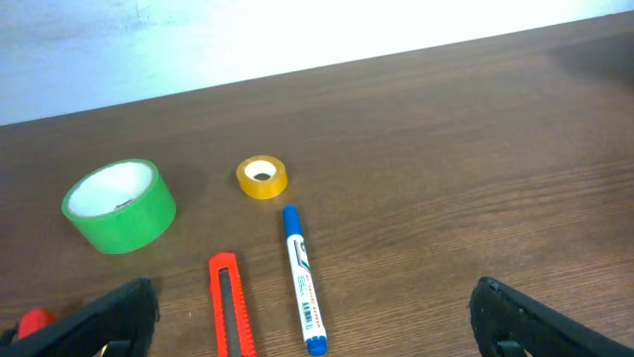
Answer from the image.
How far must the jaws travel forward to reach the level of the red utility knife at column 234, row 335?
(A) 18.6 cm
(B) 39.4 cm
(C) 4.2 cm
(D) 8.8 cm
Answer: (D) 8.8 cm
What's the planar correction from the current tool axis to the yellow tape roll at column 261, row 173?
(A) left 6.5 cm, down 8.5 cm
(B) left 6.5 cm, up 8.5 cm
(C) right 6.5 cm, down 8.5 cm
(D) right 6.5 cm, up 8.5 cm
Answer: (A) left 6.5 cm, down 8.5 cm
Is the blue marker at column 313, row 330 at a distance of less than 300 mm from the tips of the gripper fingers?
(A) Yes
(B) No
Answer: (A) Yes
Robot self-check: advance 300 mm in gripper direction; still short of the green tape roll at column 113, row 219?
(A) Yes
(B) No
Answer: (B) No
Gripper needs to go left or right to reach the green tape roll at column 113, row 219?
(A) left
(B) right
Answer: (A) left
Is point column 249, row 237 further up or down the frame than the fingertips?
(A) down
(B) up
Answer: (B) up
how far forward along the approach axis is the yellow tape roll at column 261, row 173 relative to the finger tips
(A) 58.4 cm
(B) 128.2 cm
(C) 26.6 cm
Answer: (C) 26.6 cm
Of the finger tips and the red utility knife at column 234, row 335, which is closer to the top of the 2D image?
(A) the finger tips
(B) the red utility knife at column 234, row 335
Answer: (A) the finger tips
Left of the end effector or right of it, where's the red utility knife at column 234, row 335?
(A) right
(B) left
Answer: (B) left
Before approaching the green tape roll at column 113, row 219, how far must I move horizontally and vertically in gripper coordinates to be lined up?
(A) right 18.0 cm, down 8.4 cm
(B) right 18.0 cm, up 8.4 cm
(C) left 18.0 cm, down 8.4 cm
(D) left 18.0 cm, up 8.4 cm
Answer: (C) left 18.0 cm, down 8.4 cm
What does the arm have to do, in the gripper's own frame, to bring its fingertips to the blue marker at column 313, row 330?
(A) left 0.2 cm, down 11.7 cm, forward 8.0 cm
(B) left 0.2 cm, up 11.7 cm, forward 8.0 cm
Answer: (A) left 0.2 cm, down 11.7 cm, forward 8.0 cm
